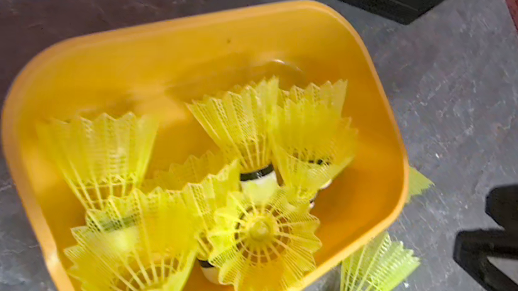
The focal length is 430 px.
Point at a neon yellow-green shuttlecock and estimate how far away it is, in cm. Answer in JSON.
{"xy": [97, 151], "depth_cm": 22.1}
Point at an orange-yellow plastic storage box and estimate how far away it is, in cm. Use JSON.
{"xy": [148, 68], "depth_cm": 26.6}
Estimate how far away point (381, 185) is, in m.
0.341
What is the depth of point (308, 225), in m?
0.266
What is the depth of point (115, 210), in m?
0.233
